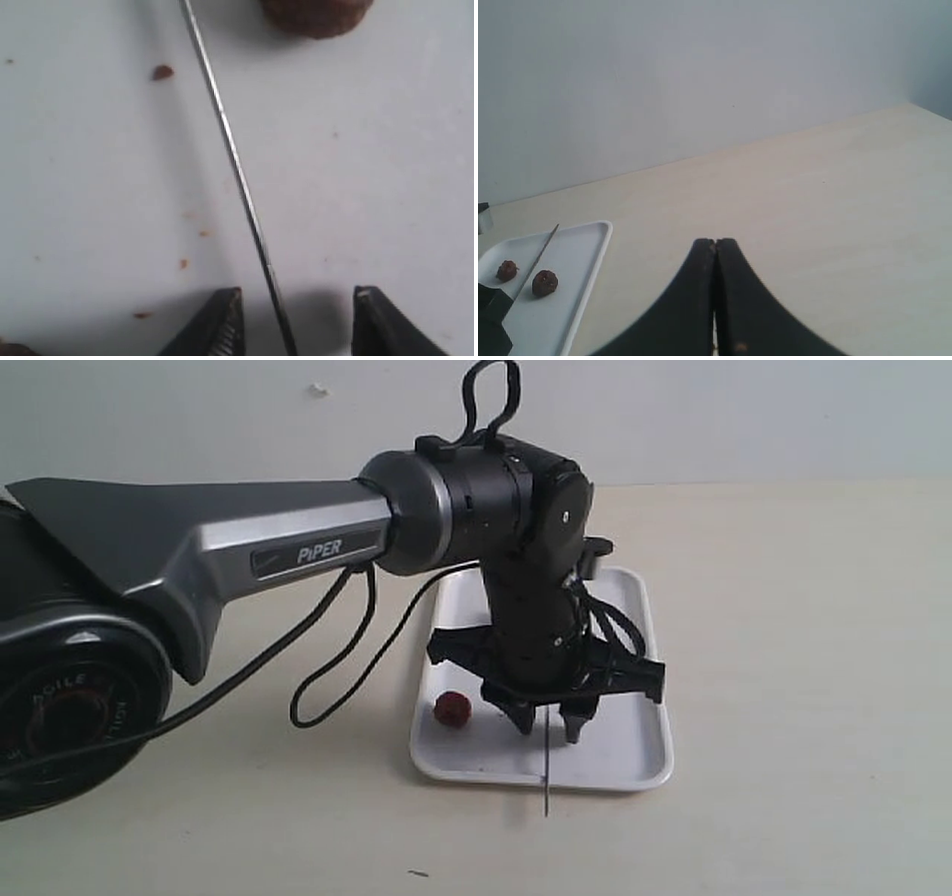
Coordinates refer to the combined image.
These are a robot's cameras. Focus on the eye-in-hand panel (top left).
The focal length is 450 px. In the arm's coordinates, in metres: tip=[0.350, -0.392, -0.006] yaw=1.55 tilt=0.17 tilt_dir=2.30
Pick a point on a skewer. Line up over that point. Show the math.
Skewer: pixel (240, 184)
Going straight down, the gripper lands at: (295, 311)
Offset right in the image ≈ -0.015 m
Offset up in the image ≈ 0.036 m
Image right, in the arm's axes = (cos(yaw), sin(yaw)) = (cos(1.55), sin(1.55)) = (0.021, 1.000)
Image up, in the arm's axes = (-sin(yaw), cos(yaw)) = (-1.000, 0.021)
Move = offset right × image right + offset up × image up = -0.015 × (0.021, 1.000) + 0.036 × (-1.000, 0.021) = (-0.036, -0.014) m
New position = tip + move = (0.350, -0.392) + (-0.036, -0.014) = (0.314, -0.406) m
Distance to move = √((-0.036)² + (-0.014)²) = 0.039 m
Lined up to begin with (within 0.02 m)? 0.039 ≥ 0.02, so no
